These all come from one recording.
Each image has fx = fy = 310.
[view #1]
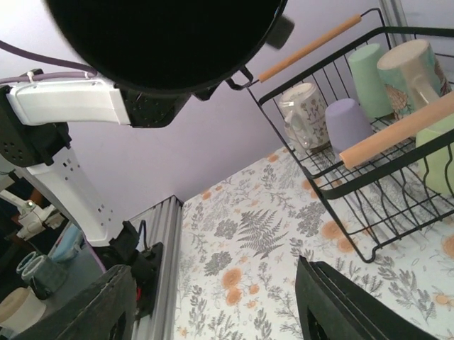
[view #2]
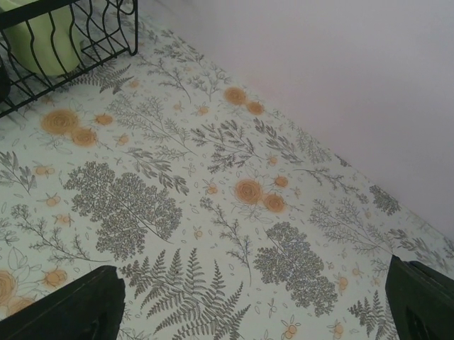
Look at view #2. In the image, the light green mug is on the left.
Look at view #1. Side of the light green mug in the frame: right.
